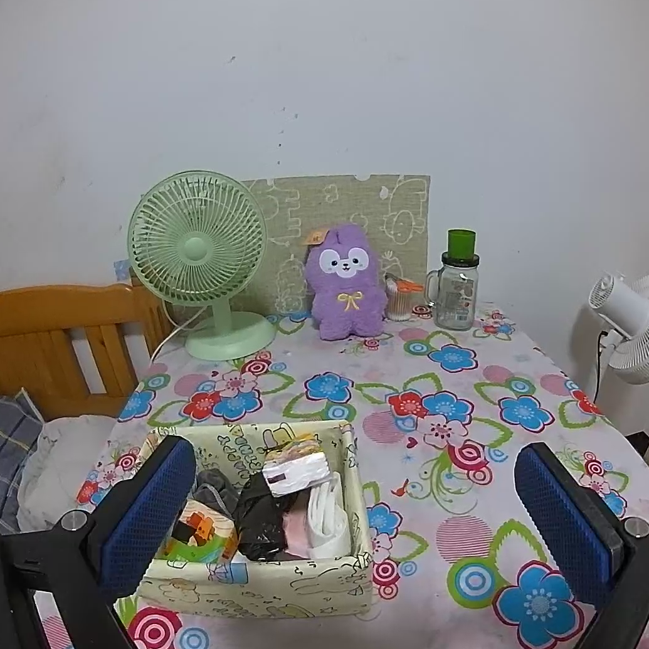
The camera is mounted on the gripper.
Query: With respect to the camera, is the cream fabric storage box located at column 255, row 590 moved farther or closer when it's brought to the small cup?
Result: farther
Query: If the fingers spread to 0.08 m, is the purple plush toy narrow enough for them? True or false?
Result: false
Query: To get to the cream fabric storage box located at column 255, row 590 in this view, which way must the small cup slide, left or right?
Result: left
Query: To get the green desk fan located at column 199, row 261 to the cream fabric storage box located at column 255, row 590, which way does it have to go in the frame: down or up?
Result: down
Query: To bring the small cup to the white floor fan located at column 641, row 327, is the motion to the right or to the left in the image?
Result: right
